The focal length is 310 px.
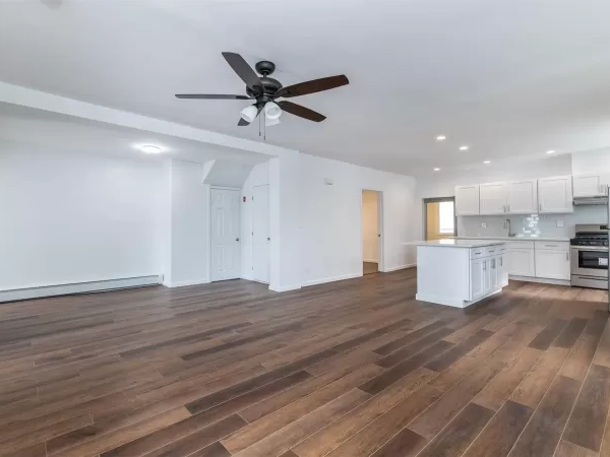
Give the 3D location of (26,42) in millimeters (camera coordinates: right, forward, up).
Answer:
(-2219, 2467, 1489)

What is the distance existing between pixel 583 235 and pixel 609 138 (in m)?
1.92

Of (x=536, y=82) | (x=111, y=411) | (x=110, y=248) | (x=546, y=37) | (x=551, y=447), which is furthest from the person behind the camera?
(x=110, y=248)

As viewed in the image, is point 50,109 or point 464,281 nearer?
point 50,109

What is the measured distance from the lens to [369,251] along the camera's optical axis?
9829 mm

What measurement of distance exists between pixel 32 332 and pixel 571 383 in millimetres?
5245

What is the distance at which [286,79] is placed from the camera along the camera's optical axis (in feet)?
9.93

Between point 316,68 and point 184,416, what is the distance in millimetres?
2907

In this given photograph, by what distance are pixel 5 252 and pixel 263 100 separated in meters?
5.09

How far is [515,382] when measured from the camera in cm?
232

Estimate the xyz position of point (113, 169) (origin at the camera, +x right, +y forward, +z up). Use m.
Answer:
(-3.64, 5.87, 1.13)

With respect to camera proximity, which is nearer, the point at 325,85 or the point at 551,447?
the point at 551,447

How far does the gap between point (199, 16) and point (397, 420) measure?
295 centimetres

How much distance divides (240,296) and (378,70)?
158 inches

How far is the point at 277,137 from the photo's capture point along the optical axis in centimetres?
499

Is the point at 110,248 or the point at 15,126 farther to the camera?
the point at 110,248

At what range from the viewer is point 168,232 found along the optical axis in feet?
19.9

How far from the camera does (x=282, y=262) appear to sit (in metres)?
5.67

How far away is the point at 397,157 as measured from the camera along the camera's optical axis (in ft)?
21.4

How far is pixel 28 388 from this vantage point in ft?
7.55

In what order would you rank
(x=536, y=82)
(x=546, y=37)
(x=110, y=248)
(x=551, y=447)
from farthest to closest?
(x=110, y=248), (x=536, y=82), (x=546, y=37), (x=551, y=447)

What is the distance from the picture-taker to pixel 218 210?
265 inches

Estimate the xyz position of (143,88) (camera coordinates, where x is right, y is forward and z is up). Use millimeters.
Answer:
(-1698, 3252, 1473)
